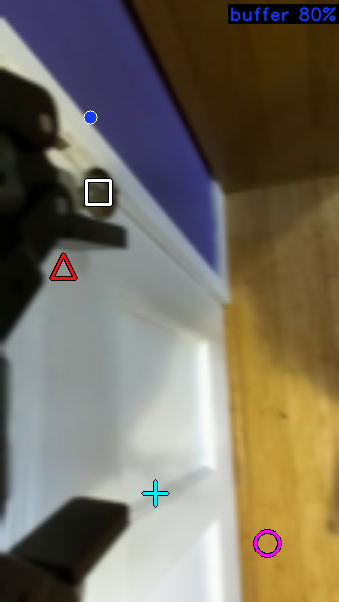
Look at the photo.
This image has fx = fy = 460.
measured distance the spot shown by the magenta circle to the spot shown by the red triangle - 39.4 inches
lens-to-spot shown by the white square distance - 18.2 inches
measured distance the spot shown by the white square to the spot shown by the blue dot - 6.9 inches
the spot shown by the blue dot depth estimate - 22.9 inches
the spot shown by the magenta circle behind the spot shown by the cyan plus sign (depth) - 18.8 inches
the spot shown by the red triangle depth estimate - 19.2 inches
